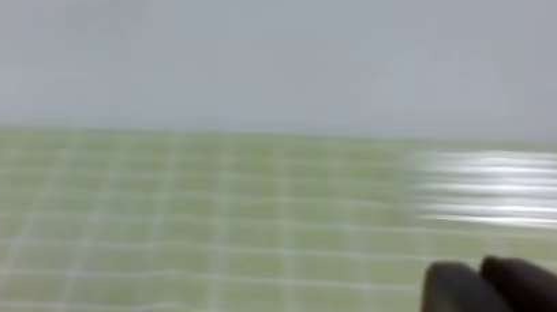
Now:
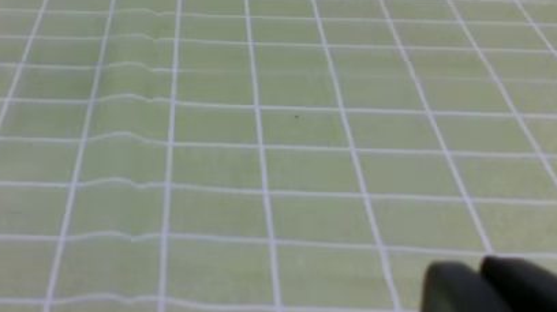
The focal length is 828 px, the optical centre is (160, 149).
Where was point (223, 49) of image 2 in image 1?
[262, 289]
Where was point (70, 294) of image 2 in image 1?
out of view
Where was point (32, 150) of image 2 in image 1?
out of view
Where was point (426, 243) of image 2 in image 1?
out of view
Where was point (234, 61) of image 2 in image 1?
[273, 304]
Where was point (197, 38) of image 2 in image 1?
[236, 276]
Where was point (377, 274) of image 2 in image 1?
out of view
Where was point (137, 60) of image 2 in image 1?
[176, 301]
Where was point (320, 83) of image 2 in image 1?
out of view
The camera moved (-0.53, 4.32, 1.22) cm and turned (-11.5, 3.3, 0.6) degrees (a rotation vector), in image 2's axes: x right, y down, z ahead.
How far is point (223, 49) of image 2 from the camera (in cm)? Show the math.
Same point in image 1: (262, 289)
Lens distortion: small
With the camera's turn undone = (262, 289) rotated by (11.5, -3.3, -0.6) degrees = (213, 120)
Disparity in y = 120 − 49 = 71 px
Pixels from centre = 120 − 149 = -29 px
Depth = (focal length × move down − pixels from centre × move ahead) ÷ disparity = (828 × 4.32 − (-29) × 1.22) ÷ 71 = (3576.96 − (-35.38)) ÷ 71 = 3612.34 ÷ 71 = 50.9 cm
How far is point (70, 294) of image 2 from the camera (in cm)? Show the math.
Same point in image 1: out of view, so can't triangulate
Depth by eye ≈ 32.8 cm
